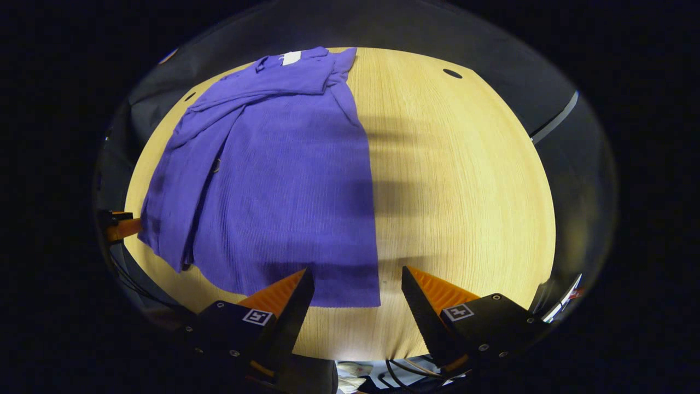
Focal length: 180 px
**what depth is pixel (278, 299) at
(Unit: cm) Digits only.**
9.3

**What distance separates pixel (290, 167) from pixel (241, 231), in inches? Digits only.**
3.6

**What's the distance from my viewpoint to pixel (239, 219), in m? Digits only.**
0.154

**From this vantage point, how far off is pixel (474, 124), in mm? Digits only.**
210

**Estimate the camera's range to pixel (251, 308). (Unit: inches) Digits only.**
3.0

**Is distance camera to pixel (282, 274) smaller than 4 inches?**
nope

